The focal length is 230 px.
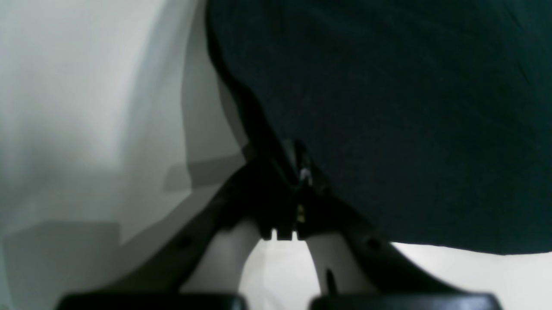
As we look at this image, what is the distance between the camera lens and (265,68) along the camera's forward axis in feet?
0.417

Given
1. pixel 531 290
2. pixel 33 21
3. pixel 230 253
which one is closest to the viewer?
pixel 230 253

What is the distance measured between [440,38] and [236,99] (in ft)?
0.467

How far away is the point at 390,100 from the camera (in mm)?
143

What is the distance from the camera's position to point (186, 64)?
0.422 feet

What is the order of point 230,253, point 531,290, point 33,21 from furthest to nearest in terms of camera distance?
point 531,290 → point 33,21 → point 230,253

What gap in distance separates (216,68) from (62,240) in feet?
0.368

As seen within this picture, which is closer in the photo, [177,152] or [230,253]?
[230,253]

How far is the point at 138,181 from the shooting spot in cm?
11.8

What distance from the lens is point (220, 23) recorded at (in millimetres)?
128

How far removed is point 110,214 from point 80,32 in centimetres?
9.3

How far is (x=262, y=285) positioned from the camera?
12.6 centimetres

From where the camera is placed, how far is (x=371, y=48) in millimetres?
142

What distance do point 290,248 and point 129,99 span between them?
0.383 feet

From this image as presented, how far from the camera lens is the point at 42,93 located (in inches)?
4.38

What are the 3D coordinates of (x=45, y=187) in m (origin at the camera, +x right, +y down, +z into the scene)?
(-0.111, 0.014, 0.109)

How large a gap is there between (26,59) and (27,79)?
0.033ft

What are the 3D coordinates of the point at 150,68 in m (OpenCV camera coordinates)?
(-0.069, -0.047, 0.124)

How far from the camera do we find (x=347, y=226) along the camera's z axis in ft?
0.225

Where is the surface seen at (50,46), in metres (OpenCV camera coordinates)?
(-0.114, -0.055, 0.113)

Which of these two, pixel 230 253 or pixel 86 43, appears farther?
pixel 86 43

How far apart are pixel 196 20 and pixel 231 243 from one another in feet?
0.405
